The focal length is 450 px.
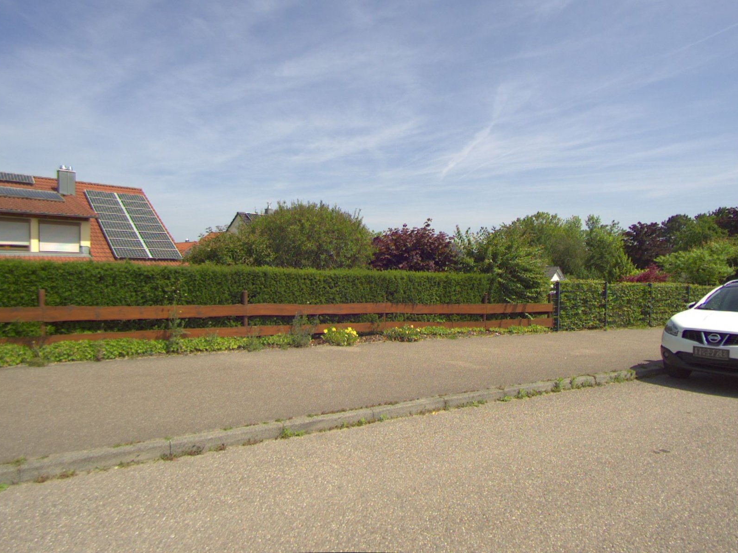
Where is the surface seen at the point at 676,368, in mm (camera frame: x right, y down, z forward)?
(5024, 1449, 7619)

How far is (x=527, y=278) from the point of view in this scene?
12115mm

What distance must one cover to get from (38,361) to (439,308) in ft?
24.6

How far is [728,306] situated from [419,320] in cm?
529

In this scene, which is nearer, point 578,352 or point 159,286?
point 159,286

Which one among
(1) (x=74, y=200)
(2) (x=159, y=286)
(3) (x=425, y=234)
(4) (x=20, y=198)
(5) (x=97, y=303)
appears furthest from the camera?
(1) (x=74, y=200)

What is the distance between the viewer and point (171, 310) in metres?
7.03

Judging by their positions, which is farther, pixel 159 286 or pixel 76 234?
pixel 76 234

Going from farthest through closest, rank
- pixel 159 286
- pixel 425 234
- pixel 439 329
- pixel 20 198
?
pixel 20 198, pixel 425 234, pixel 439 329, pixel 159 286

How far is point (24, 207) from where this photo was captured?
1724 centimetres

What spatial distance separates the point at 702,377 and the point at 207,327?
8013mm

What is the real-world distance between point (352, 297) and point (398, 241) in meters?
3.55

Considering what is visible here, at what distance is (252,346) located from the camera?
7.56 meters

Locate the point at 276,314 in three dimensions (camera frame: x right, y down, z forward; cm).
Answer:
(-169, 67, 819)

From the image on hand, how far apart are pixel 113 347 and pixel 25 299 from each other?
130cm

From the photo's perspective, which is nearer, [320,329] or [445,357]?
[445,357]

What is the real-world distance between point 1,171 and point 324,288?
21474mm

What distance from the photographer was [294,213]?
9.66m

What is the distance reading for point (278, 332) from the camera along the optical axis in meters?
8.06

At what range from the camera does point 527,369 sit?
6976 mm

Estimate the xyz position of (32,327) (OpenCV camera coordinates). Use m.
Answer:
(-4.65, 0.68, 6.09)

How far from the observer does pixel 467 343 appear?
29.5ft

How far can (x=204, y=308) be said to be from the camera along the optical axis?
7.31 m
